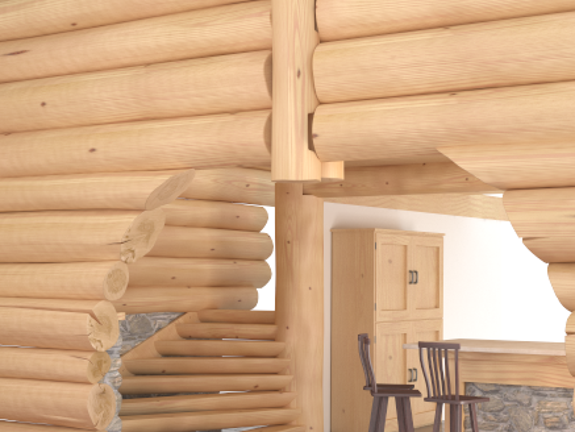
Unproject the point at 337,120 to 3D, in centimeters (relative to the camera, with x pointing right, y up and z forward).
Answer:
(38, 72, 893)

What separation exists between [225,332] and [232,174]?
201 centimetres

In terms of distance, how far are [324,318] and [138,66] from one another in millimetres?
4566

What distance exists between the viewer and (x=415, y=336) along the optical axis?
14.2 m

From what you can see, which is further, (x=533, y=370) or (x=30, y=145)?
(x=30, y=145)

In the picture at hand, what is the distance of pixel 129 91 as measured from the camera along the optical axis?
1009 cm

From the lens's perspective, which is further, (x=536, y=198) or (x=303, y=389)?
(x=303, y=389)

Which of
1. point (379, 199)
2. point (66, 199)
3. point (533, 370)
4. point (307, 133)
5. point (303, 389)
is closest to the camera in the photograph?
point (307, 133)

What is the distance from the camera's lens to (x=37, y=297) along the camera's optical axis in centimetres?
1082

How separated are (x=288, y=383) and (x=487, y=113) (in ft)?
18.1

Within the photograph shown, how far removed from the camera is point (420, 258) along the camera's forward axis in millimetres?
14475

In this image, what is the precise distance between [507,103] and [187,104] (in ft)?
9.40

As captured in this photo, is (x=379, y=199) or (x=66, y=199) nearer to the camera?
(x=66, y=199)

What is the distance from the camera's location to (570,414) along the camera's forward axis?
378 inches

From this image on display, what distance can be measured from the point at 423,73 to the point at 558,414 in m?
3.16

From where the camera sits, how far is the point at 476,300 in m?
17.2

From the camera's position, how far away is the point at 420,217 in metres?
15.7

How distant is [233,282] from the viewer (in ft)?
46.6

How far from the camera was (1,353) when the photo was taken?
1086 cm

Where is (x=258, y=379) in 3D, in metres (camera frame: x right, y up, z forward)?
(-0.32, -1.80, 12.75)

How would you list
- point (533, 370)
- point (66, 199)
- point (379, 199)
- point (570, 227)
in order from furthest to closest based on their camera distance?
point (379, 199)
point (66, 199)
point (533, 370)
point (570, 227)

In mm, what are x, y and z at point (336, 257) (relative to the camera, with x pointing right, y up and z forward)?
(570, -490, 13721)

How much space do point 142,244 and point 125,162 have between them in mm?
782
